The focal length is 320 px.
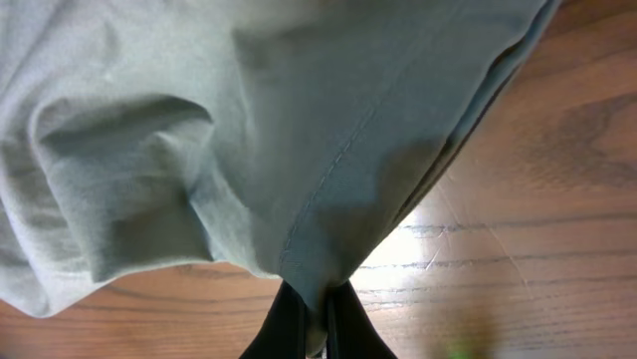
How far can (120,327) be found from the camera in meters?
0.283

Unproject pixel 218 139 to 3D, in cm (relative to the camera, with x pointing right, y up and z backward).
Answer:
(-5.4, 2.2, -18.0)

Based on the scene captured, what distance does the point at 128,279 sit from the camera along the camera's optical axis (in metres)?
0.250

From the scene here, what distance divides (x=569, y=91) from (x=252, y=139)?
14.5cm

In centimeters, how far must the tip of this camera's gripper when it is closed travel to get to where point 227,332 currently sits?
18.8

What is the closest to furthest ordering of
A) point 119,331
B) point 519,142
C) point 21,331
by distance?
point 519,142 < point 119,331 < point 21,331

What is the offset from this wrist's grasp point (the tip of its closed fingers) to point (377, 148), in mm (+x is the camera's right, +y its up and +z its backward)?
(29, 49, -58)

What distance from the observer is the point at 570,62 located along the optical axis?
126mm

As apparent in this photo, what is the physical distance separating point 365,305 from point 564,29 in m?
0.172

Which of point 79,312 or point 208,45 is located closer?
point 208,45

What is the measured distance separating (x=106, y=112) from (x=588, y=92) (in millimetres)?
237

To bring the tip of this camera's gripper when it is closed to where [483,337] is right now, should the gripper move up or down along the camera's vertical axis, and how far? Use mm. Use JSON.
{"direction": "down", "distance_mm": 61}

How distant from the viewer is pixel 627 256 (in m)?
0.152

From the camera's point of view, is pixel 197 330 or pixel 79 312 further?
pixel 79 312

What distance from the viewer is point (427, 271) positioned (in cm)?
18.3

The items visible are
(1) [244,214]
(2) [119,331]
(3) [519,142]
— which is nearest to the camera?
(3) [519,142]

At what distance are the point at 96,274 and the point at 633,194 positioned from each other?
31.2 centimetres

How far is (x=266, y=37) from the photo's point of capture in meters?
0.150

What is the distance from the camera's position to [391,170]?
150 mm

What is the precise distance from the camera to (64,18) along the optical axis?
163 millimetres

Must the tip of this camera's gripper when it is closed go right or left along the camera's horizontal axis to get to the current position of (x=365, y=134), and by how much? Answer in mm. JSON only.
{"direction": "right", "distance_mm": 24}

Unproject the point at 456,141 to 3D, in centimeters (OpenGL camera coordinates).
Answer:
(6.4, 1.7, -14.6)

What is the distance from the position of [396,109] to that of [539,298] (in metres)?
0.130

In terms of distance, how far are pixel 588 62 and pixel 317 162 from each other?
0.118 meters

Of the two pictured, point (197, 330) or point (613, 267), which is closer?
point (613, 267)

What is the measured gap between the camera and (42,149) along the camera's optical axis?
20.3 cm

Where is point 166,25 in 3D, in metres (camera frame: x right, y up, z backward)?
(-0.072, 0.074, -0.155)
